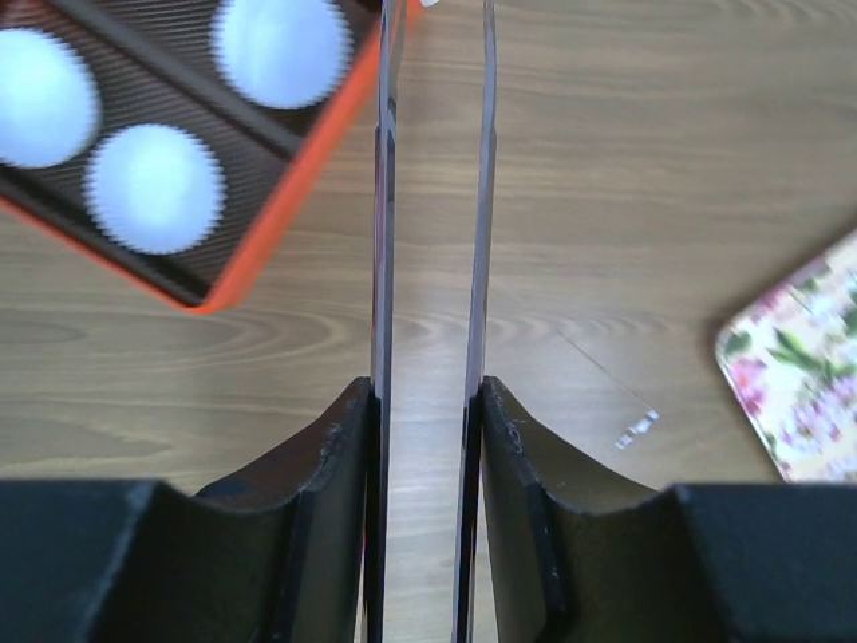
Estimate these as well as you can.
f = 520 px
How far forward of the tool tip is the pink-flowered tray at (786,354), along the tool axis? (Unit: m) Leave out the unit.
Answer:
0.137
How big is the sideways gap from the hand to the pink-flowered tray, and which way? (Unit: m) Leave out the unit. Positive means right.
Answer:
0.255
